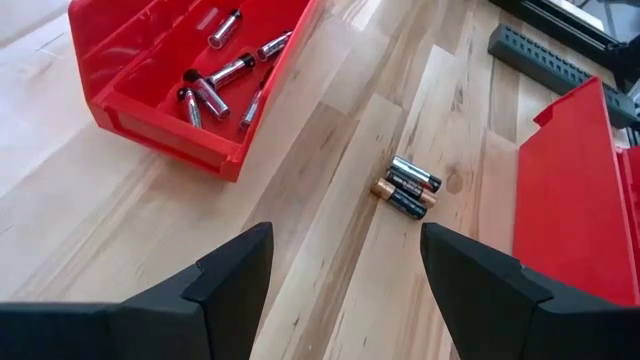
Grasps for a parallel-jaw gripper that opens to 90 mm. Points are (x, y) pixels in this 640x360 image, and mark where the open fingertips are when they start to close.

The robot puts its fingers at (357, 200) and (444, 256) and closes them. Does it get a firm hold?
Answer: No

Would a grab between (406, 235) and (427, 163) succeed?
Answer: Yes

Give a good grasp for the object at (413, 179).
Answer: [[374, 166], [442, 212]]

